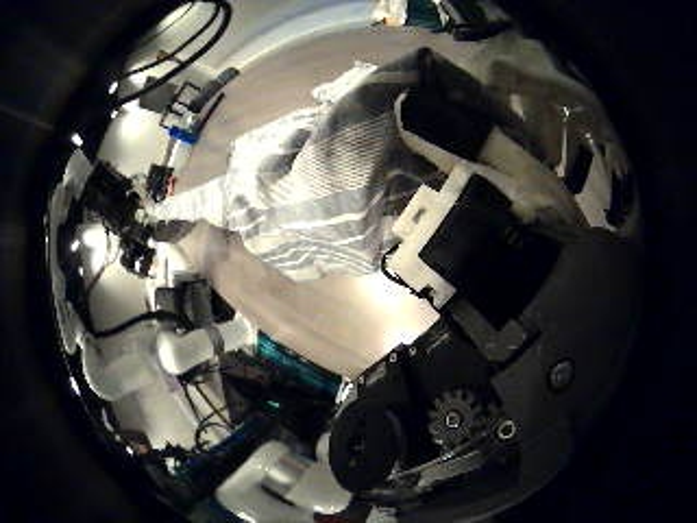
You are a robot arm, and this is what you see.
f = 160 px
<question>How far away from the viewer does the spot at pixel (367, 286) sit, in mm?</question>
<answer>Approximately 273 mm.</answer>
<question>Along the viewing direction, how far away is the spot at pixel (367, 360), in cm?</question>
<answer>Approximately 27.0 cm.</answer>
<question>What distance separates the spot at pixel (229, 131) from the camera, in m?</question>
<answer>Approximately 0.477 m.</answer>
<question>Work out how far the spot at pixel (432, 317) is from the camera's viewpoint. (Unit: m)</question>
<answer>Approximately 0.232 m.</answer>
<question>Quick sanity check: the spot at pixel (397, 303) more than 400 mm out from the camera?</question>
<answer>No.</answer>
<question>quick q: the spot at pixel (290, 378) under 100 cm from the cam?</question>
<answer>Yes.</answer>
